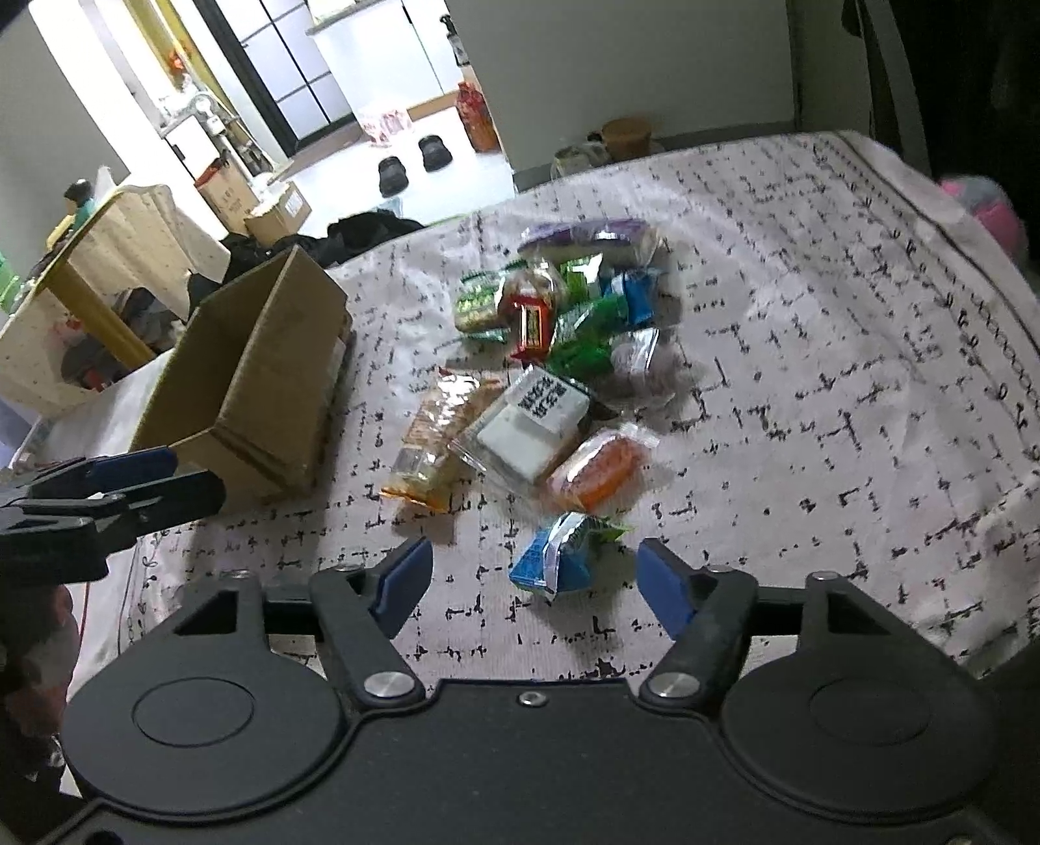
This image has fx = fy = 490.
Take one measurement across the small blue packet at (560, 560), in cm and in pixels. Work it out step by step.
Actual size ≈ 4.4 cm
Opposite edges: (539, 593), (590, 516)
Apparent size = √((590 - 539)² + (593 - 516)²) = 92 px
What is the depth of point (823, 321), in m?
0.25
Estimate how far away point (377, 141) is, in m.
2.01
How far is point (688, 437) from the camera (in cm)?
26.4
